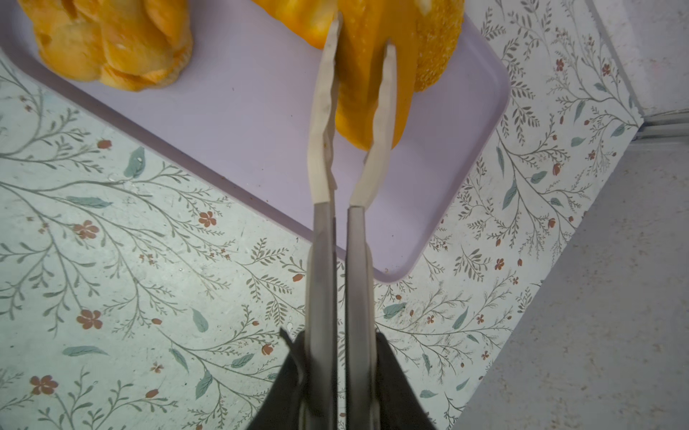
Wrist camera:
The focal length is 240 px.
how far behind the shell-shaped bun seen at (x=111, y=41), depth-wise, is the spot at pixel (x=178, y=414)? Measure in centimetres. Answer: 9.9cm
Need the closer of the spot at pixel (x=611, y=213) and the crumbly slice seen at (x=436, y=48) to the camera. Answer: The crumbly slice seen at (x=436, y=48)
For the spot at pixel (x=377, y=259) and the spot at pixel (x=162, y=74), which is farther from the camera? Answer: The spot at pixel (x=377, y=259)
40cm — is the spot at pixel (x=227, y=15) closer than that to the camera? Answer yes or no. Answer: Yes
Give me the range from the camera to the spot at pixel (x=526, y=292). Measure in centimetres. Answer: 36.8cm
